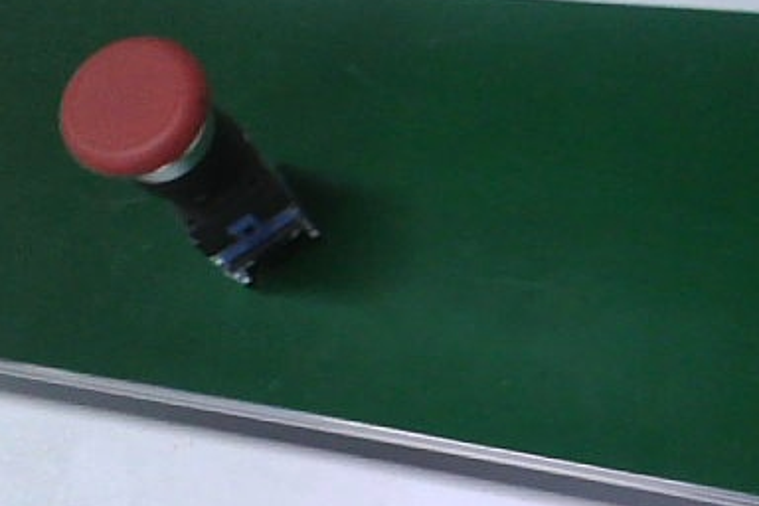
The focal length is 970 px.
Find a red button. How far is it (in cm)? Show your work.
Pixel: (137, 99)
Edge pixels: (62, 106), (208, 106)
Apparent size = 208 − 62 = 146 px
Physical size ≈ 3.6 cm
Depth = focal length × physical size / apparent size = 970 × 3.6 / 146 = 23.9 cm
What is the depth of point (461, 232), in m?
0.294
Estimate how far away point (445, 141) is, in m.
0.303
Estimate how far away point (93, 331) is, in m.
0.304
